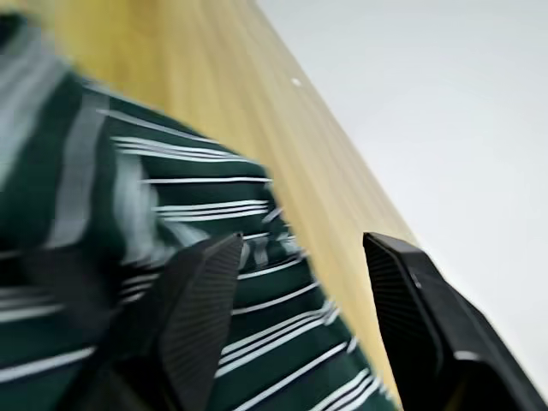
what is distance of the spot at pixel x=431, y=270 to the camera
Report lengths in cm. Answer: The depth is 6.7 centimeters.
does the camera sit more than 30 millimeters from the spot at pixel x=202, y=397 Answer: Yes.
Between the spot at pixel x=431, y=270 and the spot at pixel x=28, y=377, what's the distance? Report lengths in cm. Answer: 14.3 centimeters or so.
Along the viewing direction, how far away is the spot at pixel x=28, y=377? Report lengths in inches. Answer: The spot at pixel x=28, y=377 sits about 3.7 inches away.
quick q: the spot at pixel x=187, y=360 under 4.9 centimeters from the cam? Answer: No.
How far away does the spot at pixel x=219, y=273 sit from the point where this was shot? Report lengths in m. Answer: Roughly 0.080 meters.
